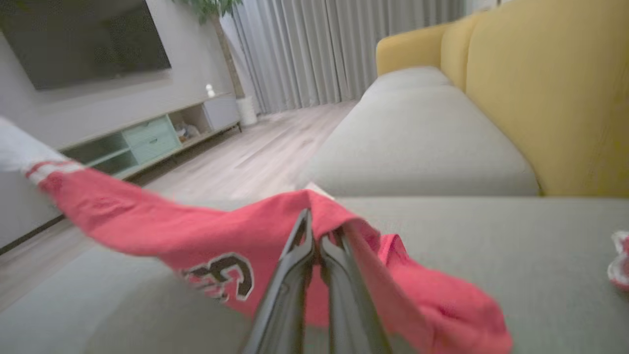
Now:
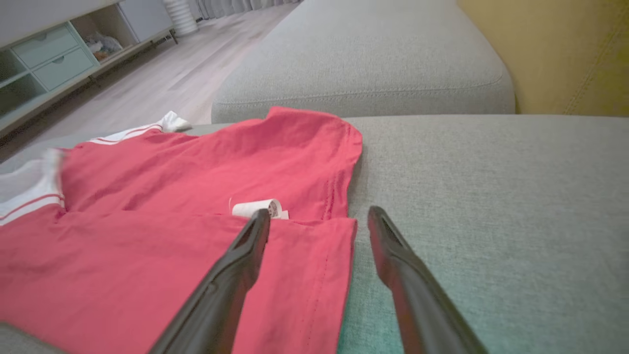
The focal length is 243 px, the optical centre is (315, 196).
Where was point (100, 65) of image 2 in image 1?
[182, 146]
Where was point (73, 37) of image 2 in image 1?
[167, 125]
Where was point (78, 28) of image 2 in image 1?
[171, 118]
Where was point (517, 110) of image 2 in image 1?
[541, 194]
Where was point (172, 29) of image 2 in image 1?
[239, 121]
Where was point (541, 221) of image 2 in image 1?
[552, 262]
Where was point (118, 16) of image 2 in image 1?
[201, 112]
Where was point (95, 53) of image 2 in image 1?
[180, 137]
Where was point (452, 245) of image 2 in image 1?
[498, 273]
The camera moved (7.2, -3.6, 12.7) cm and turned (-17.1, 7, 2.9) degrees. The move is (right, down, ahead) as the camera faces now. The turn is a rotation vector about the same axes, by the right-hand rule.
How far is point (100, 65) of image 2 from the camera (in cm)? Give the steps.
In image 1: (182, 146)
Lens distortion: too large to triangulate
Depth ≈ 176.5 cm
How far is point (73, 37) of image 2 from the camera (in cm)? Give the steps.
In image 1: (167, 125)
Lens distortion: too large to triangulate
Depth ≈ 157.6 cm
